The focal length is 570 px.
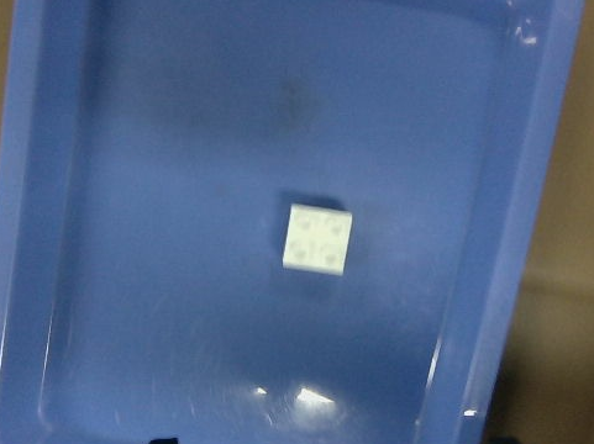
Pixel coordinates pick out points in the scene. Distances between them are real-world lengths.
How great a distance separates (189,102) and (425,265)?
0.159 m

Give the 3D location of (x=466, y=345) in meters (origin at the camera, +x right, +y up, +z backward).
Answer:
(0.091, -0.067, -0.305)

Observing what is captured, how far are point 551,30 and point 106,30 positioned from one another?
226 millimetres

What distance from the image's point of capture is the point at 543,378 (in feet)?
1.098

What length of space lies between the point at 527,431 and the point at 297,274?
168 millimetres

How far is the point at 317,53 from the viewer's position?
12.28 inches

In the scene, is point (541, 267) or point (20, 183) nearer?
point (20, 183)

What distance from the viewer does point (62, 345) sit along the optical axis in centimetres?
32.2

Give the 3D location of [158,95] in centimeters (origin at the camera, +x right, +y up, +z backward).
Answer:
(-7.5, 6.8, -31.1)

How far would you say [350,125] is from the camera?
1.036 ft

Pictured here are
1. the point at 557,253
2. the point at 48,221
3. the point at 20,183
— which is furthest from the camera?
the point at 557,253

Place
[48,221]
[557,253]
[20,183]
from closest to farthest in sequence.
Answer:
[20,183], [48,221], [557,253]

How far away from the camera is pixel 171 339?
32.4 cm

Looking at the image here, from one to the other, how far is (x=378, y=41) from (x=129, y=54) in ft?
0.438

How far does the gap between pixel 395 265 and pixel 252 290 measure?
8.2 centimetres

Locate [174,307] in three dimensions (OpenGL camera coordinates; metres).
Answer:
(-0.069, -0.049, -0.322)

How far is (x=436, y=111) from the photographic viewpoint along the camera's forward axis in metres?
0.317

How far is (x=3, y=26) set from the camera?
1.006 feet

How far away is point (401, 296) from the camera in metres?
0.326

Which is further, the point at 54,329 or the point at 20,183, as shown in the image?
the point at 54,329

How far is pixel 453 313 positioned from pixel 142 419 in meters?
0.189

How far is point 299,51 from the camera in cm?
31.1
